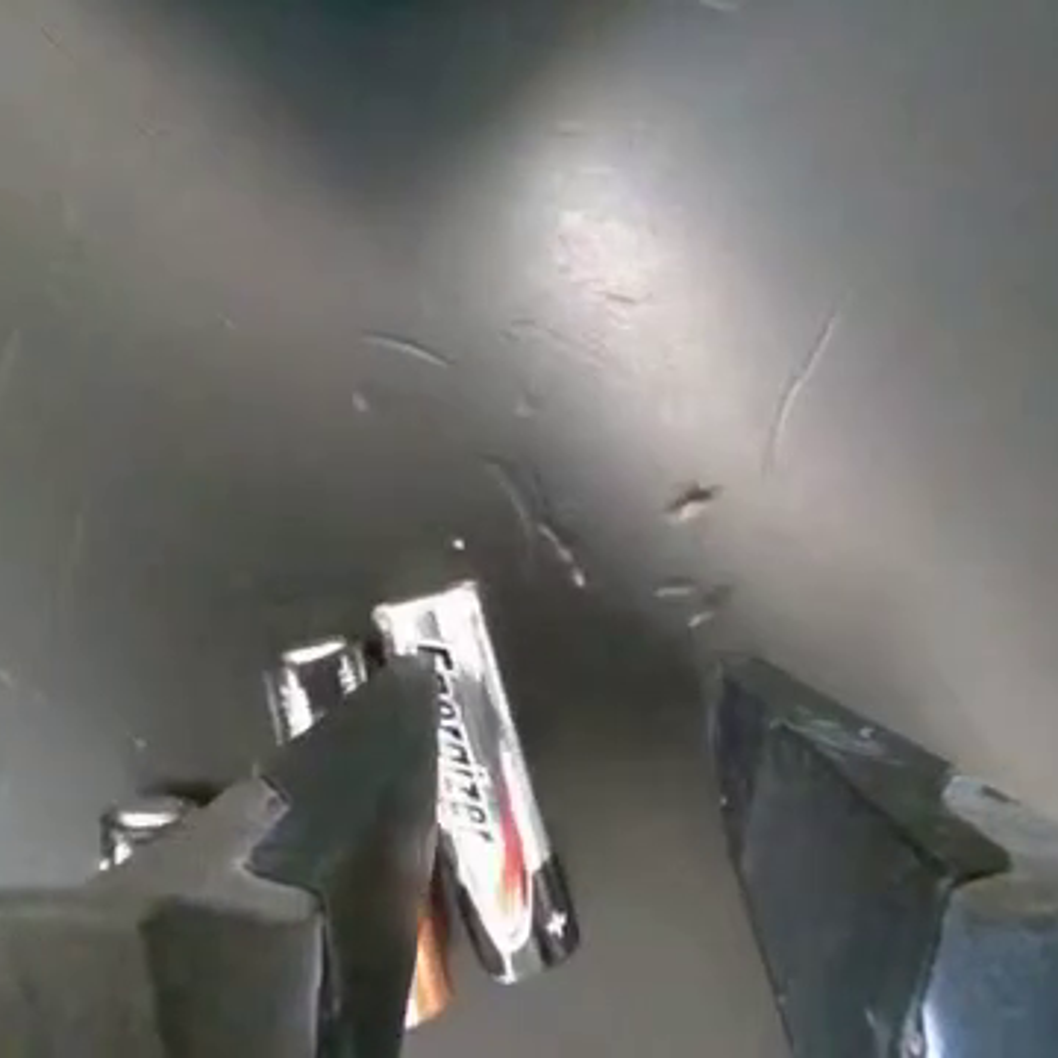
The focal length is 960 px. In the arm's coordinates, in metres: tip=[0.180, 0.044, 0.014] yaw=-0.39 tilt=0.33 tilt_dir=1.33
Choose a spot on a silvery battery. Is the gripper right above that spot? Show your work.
Silvery battery: pixel (495, 839)
Where the gripper would land: (564, 669)
Error right in the picture ≈ -0.009 m
Error up in the picture ≈ -0.021 m
Picture right, in the arm's axes = (cos(yaw), sin(yaw)) = (cos(-0.39), sin(-0.39)) = (0.925, -0.380)
Picture up, in the arm's axes = (-sin(yaw), cos(yaw)) = (0.380, 0.925)
Move = error right × picture right + error up × picture up = -0.009 × (0.925, -0.380) + (-0.021) × (0.380, 0.925) = (-0.016, -0.016) m
New position = tip + move = (0.180, 0.044) + (-0.016, -0.016) = (0.164, 0.028) m
Length of the move = √((-0.016)² + (-0.016)²) = 0.023 m
Lined up (within 0.02 m)? 0.023 ≥ 0.02, so no
